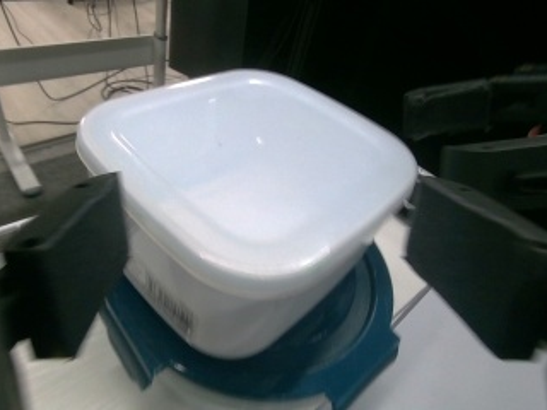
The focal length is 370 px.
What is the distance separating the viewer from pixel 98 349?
385 mm

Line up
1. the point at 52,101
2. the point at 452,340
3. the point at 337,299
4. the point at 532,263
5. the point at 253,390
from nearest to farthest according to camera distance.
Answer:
the point at 532,263 → the point at 253,390 → the point at 337,299 → the point at 452,340 → the point at 52,101

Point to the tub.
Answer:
(248, 200)

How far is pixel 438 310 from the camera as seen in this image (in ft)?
1.813

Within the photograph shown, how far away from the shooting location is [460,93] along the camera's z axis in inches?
7.87

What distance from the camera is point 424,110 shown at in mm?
205

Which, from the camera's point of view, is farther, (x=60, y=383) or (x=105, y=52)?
(x=105, y=52)

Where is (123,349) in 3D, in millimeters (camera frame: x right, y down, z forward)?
(-63, 61, 151)

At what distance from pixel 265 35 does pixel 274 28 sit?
0.159 ft

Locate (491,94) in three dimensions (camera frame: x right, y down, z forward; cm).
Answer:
(11.0, -5.6, 19.7)

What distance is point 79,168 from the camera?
58.35 inches

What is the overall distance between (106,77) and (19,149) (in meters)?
0.717

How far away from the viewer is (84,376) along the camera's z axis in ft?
1.181

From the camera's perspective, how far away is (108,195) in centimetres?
8.8

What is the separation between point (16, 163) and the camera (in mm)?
1372

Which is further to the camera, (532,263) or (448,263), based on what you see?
(448,263)

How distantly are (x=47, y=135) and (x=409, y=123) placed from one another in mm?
1763

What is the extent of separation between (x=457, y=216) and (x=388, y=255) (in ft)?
1.789
